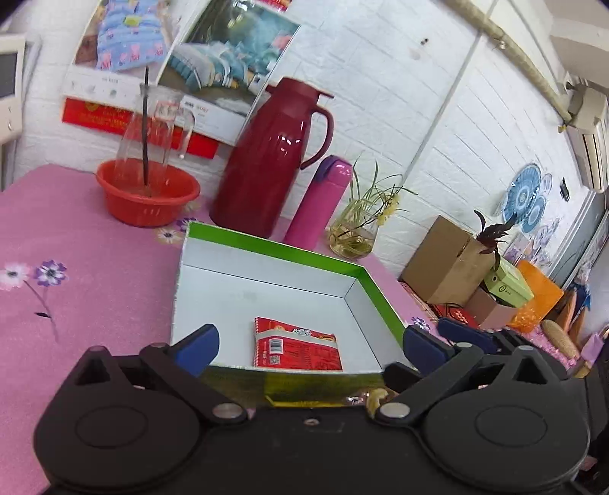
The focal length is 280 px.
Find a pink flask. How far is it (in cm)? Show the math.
Pixel: (330, 181)
Edges: (304, 196), (334, 211)
Apparent size = sqrt((334 - 304)^2 + (211 - 196)^2) = 34 px
Actual size ≈ 6.1 cm
Distance = focal length * actual size / apparent size = 280 * 6.1 / 34 = 50.2 cm
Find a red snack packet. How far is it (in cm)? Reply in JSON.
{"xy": [284, 346], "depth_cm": 29.0}
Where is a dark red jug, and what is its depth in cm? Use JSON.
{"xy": [265, 162], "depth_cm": 47.0}
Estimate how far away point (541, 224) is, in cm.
117.2
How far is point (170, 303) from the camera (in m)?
0.299
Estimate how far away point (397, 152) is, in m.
0.671
